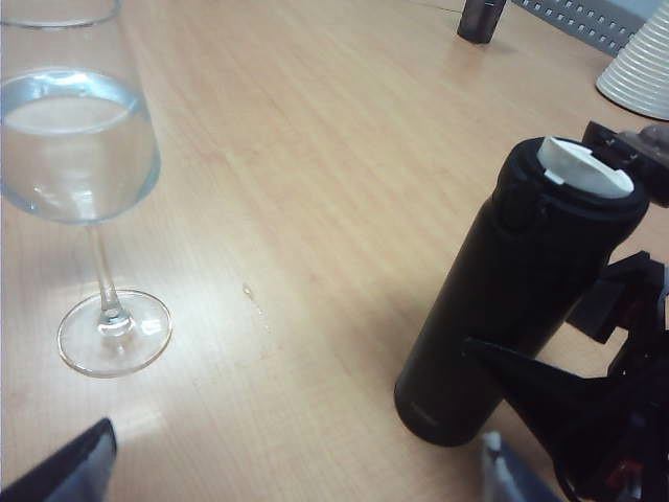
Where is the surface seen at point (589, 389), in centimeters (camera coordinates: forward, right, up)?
(22.3, 11.5, -6.4)

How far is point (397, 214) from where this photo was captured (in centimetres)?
50.1

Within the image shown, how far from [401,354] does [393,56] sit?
0.616m

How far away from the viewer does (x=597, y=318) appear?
0.996 ft

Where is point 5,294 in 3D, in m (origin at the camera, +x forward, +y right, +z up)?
(0.345, -0.245, -0.031)

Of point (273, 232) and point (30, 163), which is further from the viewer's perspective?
point (273, 232)

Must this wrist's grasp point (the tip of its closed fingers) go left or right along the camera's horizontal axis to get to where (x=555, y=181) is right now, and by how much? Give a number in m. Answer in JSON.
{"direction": "right", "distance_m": 0.101}

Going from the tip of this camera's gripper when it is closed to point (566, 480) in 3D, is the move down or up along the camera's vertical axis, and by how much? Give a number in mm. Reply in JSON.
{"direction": "down", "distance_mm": 71}

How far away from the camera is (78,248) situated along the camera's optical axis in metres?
0.389

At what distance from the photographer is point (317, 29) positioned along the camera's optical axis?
0.847 metres

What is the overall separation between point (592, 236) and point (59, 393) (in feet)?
1.040

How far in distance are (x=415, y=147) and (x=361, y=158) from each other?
0.087 m

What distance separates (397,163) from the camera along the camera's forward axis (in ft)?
1.886

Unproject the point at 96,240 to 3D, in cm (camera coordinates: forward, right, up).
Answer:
(28.0, -14.5, 0.7)

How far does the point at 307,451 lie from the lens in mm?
304

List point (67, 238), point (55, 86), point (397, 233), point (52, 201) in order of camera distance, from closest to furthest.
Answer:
point (55, 86)
point (52, 201)
point (67, 238)
point (397, 233)

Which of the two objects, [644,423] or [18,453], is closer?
[644,423]

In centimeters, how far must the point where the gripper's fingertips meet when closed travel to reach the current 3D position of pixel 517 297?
16.9

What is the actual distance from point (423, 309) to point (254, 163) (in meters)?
0.248

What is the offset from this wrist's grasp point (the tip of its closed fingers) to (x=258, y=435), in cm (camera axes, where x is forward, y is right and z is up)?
(21.0, -4.5, -8.0)

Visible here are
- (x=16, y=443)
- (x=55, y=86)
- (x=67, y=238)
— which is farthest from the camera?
(x=67, y=238)

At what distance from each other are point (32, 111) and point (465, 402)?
26.8cm

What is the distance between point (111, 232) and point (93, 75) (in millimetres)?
235

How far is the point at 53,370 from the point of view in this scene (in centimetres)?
31.1

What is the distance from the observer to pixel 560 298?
231mm

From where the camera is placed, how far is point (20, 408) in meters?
0.290

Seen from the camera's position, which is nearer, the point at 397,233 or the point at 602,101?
the point at 397,233
